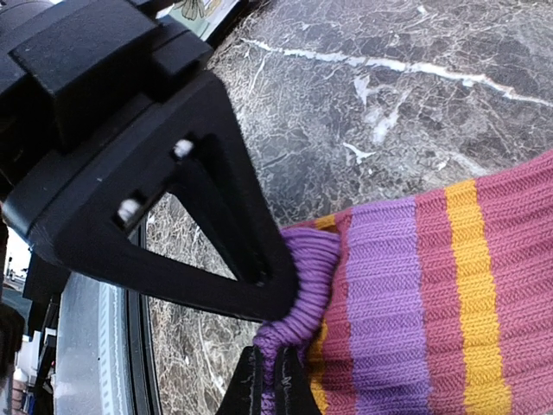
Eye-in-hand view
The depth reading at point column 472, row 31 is 9cm.
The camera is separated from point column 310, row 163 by 13cm.
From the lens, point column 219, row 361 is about 13cm away.
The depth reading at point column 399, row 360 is 7cm.
